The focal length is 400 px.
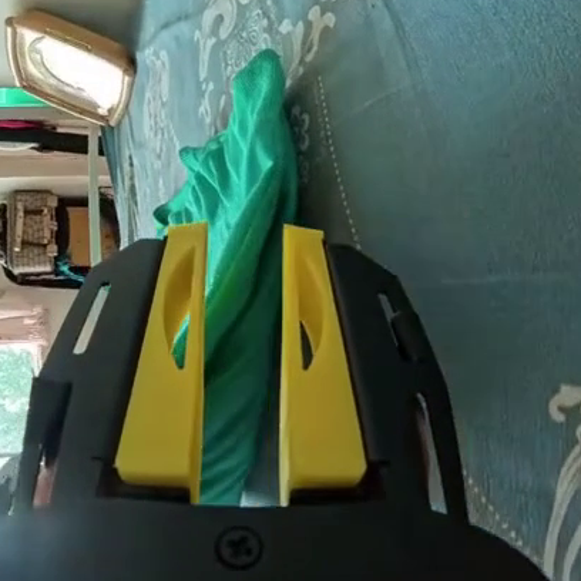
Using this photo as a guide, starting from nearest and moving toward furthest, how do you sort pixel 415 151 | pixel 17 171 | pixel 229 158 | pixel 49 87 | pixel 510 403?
pixel 510 403, pixel 415 151, pixel 229 158, pixel 49 87, pixel 17 171

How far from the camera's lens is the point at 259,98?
28.3cm

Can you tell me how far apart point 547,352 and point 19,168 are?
3.042 metres

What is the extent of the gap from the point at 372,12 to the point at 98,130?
5.002 feet

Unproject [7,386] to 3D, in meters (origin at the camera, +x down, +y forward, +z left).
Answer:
(1.109, 3.456, 2.917)

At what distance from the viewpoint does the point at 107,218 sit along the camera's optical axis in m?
3.019

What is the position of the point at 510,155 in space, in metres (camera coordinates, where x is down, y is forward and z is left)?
(-0.055, 0.154, -0.098)

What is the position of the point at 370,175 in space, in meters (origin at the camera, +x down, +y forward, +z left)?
(-0.069, 0.237, -0.051)

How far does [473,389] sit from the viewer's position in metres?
0.184

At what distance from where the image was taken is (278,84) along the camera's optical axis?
0.275 meters

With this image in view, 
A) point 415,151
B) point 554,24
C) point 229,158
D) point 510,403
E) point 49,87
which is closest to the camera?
point 554,24

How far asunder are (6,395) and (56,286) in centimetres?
156.6

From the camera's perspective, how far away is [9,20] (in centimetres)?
77.5

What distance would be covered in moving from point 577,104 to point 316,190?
18.9cm

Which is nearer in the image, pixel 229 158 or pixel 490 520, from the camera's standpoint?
pixel 490 520

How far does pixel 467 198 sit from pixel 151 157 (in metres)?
0.843

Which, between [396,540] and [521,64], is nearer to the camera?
[396,540]

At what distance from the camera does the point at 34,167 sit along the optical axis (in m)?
2.327

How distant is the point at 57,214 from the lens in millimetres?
2788

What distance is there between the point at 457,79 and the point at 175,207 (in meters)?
0.565

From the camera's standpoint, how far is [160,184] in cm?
80.2

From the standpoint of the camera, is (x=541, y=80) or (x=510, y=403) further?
(x=510, y=403)

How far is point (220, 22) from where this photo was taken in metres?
0.423
